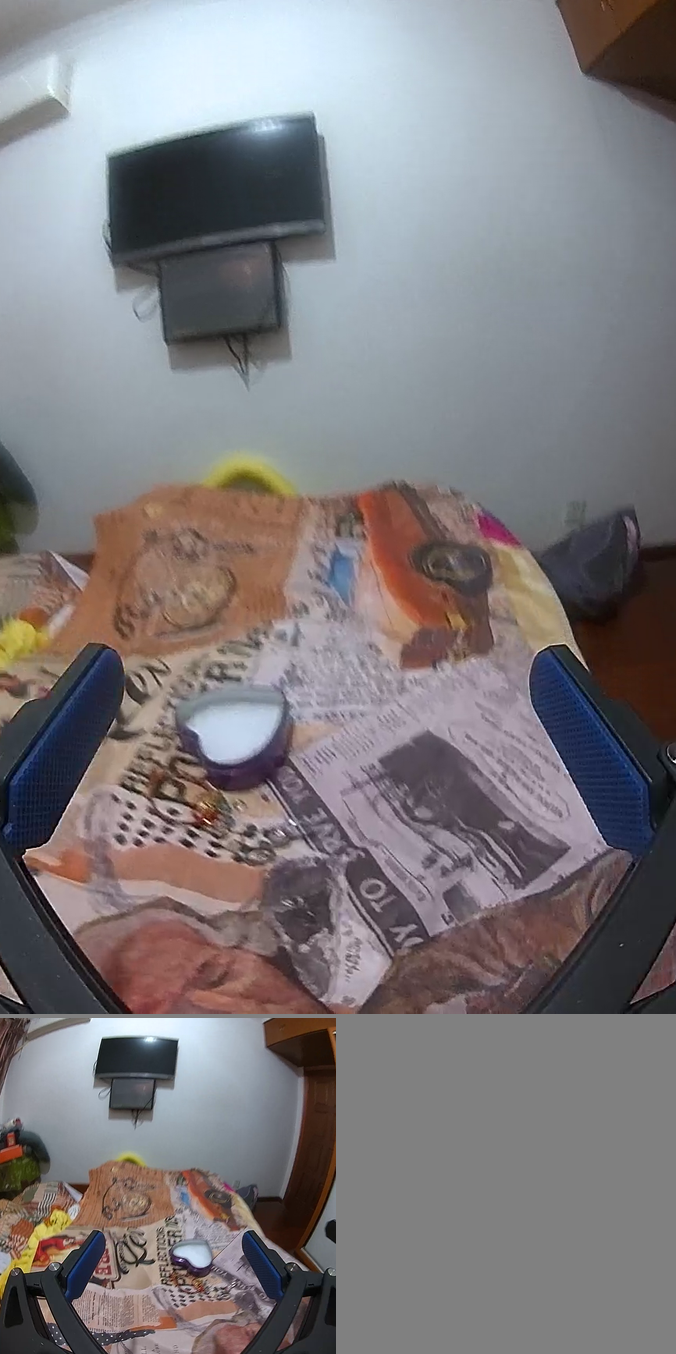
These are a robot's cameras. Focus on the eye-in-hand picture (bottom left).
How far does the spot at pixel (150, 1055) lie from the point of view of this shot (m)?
1.118
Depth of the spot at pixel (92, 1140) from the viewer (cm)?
142.2
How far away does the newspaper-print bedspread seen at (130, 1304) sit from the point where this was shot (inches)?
9.1
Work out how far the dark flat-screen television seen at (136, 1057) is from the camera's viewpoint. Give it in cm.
110.7
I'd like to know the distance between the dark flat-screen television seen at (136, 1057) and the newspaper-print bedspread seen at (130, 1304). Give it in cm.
162.5
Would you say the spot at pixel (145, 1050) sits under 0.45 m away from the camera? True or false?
false
